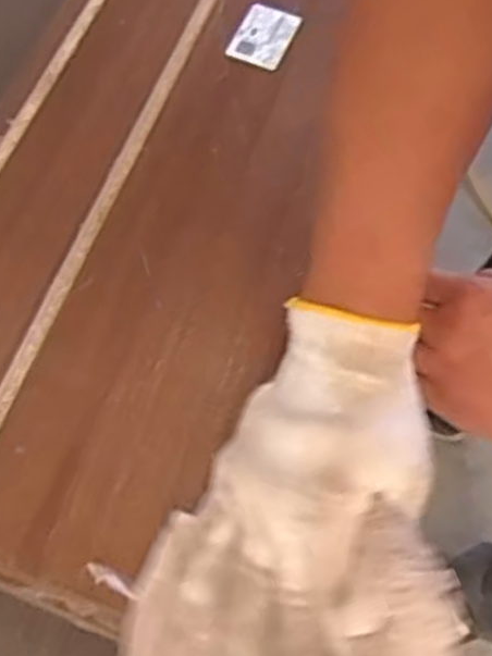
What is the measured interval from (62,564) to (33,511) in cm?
3.2

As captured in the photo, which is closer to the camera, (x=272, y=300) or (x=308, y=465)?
(x=308, y=465)

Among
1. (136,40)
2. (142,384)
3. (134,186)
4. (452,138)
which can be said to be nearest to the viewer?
(452,138)

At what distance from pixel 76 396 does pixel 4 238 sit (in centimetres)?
11.9

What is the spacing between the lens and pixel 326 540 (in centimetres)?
42.0

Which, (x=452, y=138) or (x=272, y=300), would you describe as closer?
(x=452, y=138)

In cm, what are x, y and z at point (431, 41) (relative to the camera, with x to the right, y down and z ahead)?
(8.3, -12.8, 37.9)

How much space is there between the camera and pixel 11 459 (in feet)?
1.61

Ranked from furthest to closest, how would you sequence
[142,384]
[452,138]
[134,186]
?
1. [134,186]
2. [142,384]
3. [452,138]

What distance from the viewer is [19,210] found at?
0.56 m

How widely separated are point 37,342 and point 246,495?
16.9 centimetres

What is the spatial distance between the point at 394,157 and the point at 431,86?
3.7 centimetres

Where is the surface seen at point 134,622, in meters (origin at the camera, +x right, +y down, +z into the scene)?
(-0.057, 0.147, 0.459)

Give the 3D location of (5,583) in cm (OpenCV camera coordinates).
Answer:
(-13.0, 13.6, 48.3)

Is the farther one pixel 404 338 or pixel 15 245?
pixel 15 245

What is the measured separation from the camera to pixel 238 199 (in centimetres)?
58.4

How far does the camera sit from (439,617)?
1.345ft

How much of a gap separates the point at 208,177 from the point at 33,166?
12.0 centimetres

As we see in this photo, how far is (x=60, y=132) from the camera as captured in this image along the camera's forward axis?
58.8cm

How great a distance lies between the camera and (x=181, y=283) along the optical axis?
0.55m

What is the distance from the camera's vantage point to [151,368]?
0.52 meters

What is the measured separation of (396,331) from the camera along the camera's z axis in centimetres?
44.2

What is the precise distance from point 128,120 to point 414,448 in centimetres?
31.3
